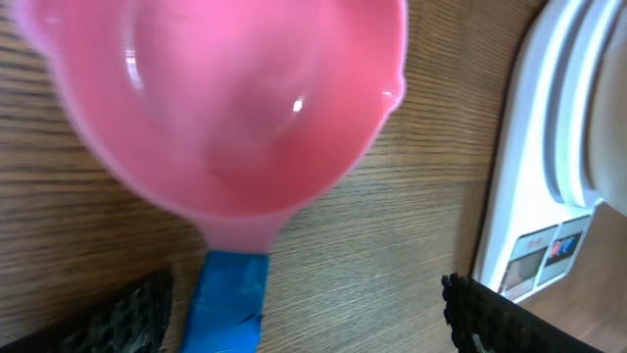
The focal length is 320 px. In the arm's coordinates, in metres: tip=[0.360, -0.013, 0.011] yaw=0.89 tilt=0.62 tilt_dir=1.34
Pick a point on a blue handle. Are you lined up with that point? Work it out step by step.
Blue handle: at (227, 300)
Going straight down, the gripper lands at: (270, 254)
Gap right in the picture ≈ -0.025 m
Gap up in the picture ≈ 0.003 m
Picture right, in the arm's axes = (cos(yaw), sin(yaw)) = (cos(0.89), sin(0.89)) = (0.629, 0.777)
Picture up, in the arm's axes = (-sin(yaw), cos(yaw)) = (-0.777, 0.629)
Move = gap right × picture right + gap up × picture up = -0.025 × (0.629, 0.777) + 0.003 × (-0.777, 0.629) = (-0.018, -0.018) m
New position = tip + move = (0.360, -0.013) + (-0.018, -0.018) = (0.342, -0.031) m
Length of the move = √((-0.018)² + (-0.018)²) = 0.025 m
Lined up (within 0.02 m)? 0.025 ≥ 0.02, so no
